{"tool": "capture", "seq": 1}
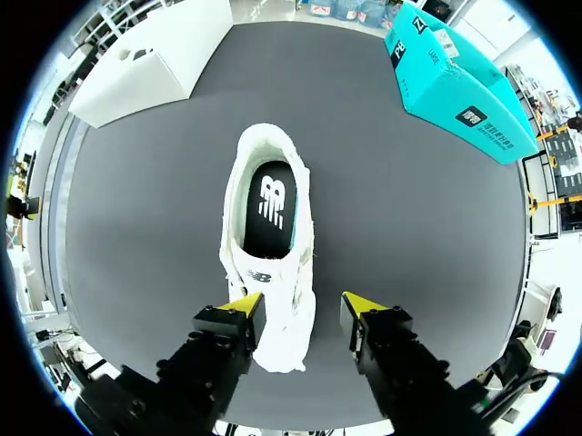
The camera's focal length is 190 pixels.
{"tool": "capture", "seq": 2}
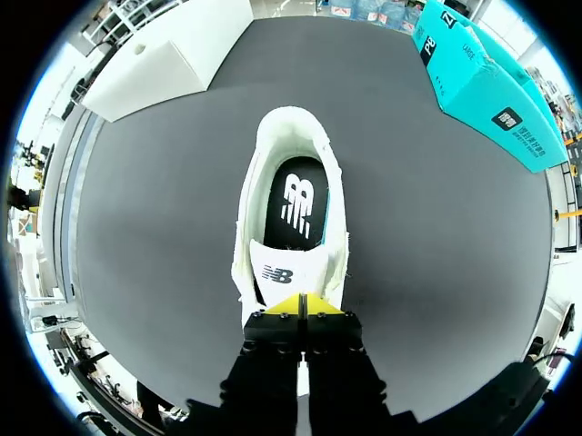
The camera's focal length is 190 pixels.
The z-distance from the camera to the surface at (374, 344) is 20.5 cm.
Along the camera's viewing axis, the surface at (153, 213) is 23.3 cm out.
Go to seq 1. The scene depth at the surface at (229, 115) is 25.8 cm.
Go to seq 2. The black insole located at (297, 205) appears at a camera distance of 18.9 cm.
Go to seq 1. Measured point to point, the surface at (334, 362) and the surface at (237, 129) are 40.2 cm apart.
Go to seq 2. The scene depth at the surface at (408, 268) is 21.1 cm.
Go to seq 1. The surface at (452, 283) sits 26.9 cm from the camera.
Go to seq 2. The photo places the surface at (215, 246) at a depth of 22.4 cm.
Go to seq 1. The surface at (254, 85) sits 26.3 cm from the camera.
